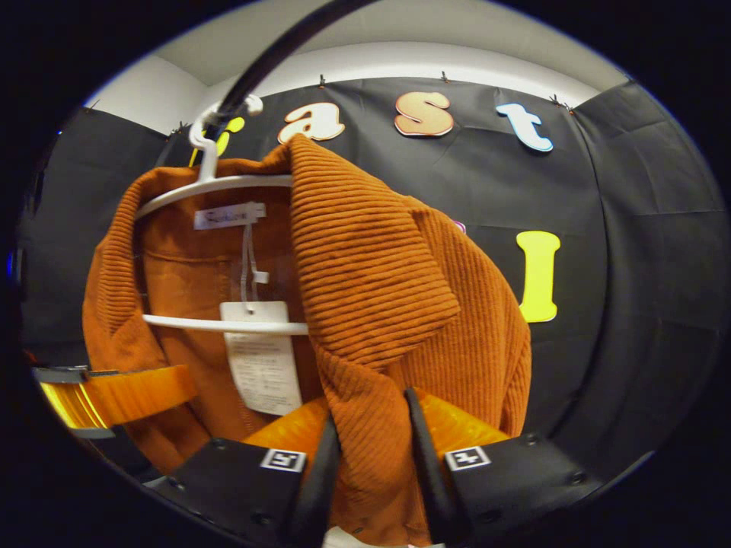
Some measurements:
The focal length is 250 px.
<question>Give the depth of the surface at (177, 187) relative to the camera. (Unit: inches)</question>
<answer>5.0 in</answer>
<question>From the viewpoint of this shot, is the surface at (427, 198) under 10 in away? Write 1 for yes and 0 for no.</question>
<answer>0</answer>
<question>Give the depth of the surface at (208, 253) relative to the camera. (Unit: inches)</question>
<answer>5.8 in</answer>
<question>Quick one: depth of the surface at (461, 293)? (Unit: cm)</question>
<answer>12.0 cm</answer>
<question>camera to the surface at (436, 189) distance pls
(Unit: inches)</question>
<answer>24.8 in</answer>
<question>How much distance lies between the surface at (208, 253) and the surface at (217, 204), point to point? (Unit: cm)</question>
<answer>4.0 cm</answer>
